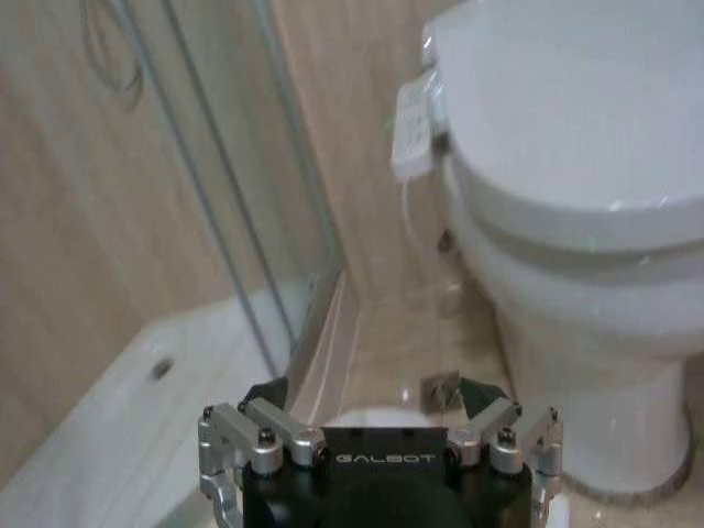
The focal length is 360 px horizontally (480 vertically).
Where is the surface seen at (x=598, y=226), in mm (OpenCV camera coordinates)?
(206, -28, 304)

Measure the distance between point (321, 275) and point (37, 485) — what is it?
0.878 meters

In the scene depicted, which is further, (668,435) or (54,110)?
(54,110)

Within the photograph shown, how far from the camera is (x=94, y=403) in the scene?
1.156m

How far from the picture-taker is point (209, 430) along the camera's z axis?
15.2 cm

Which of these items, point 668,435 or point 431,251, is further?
point 431,251

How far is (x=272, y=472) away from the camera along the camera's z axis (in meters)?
0.128

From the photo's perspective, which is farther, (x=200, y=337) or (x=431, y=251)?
(x=200, y=337)

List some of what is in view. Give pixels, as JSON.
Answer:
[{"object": "towel", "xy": [367, 418]}]

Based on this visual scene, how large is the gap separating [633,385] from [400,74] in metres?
0.699

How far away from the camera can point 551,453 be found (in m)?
0.156

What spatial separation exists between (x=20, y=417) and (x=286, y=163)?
93.0 centimetres

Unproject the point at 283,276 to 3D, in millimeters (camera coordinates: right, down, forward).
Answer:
(-240, 18, 1153)

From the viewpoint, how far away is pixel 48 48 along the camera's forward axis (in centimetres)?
103.4

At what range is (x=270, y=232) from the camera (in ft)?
3.673

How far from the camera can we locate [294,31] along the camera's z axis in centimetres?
91.9

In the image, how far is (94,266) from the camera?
1.251 meters

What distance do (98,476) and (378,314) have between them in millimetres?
849
